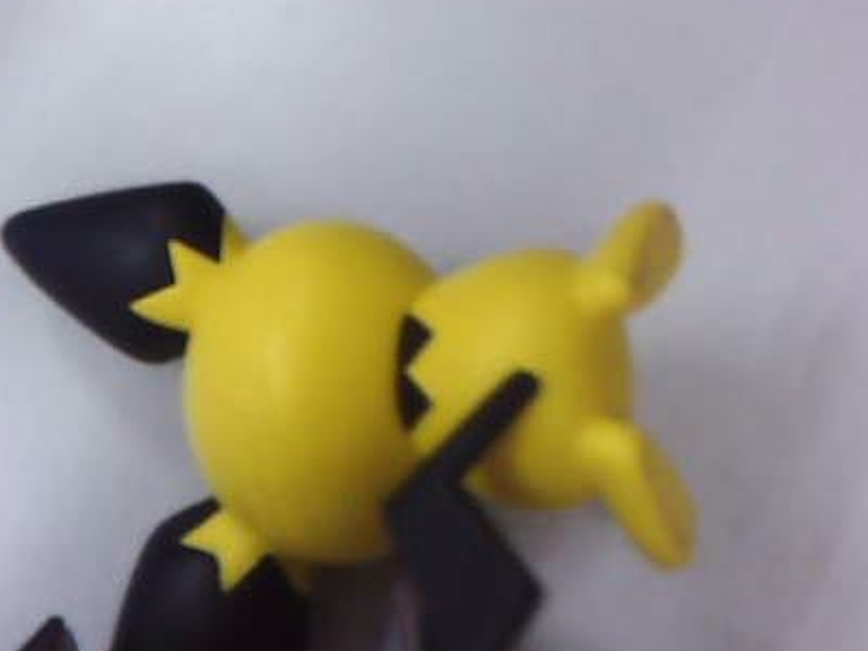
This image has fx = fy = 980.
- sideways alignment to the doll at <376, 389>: right by 1.3 centimetres
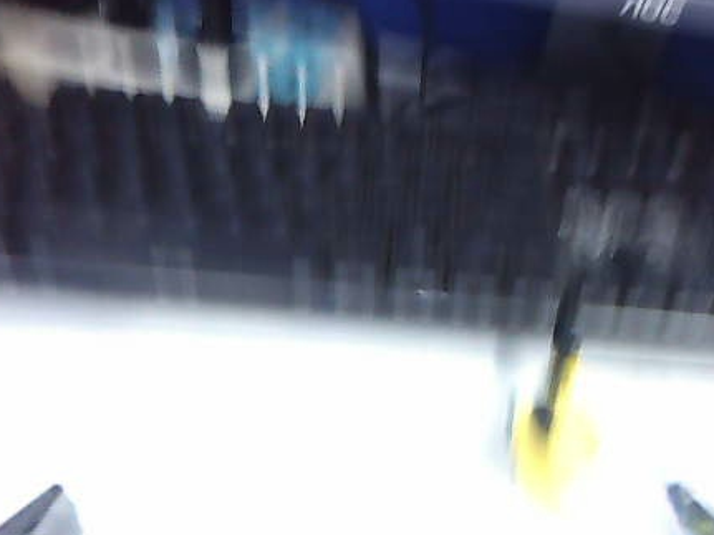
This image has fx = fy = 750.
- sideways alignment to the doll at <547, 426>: right by 4.5 centimetres
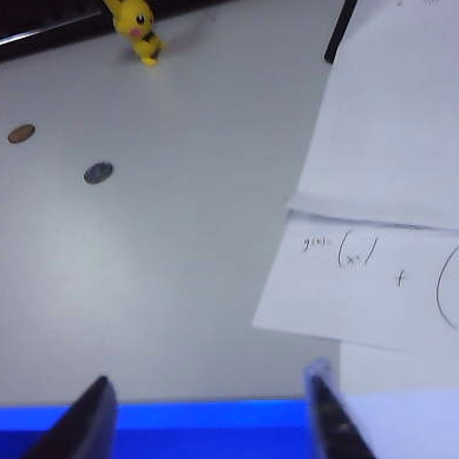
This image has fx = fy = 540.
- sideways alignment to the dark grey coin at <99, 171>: left by 9.8 centimetres
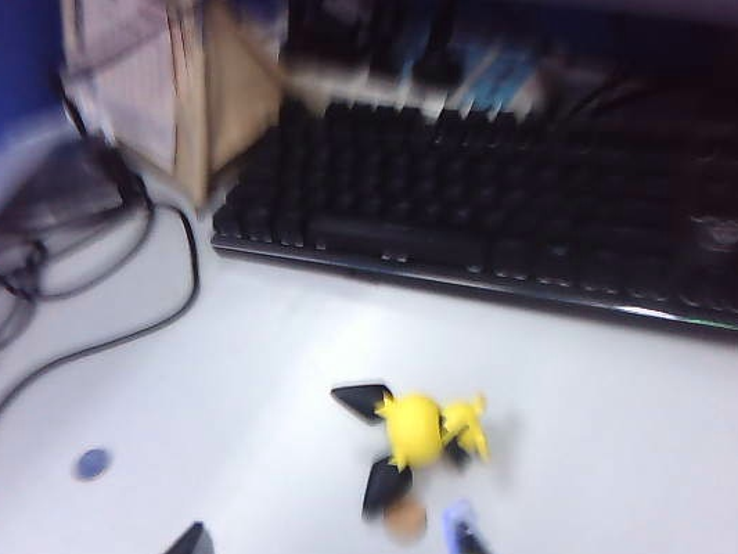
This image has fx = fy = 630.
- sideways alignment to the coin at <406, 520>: right by 1.4 centimetres
